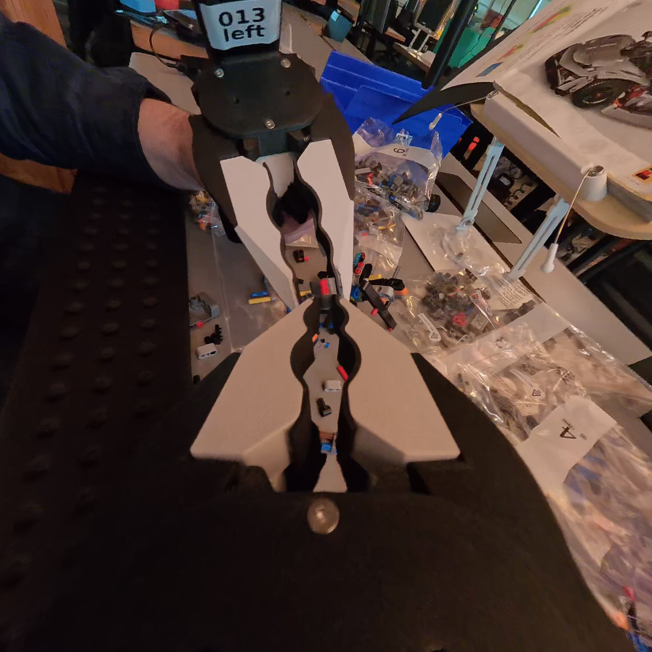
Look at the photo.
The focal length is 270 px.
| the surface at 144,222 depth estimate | 265 mm |
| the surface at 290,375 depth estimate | 85 mm |
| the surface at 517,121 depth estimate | 310 mm |
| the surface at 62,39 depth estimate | 540 mm |
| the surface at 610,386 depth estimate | 297 mm |
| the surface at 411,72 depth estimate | 2751 mm |
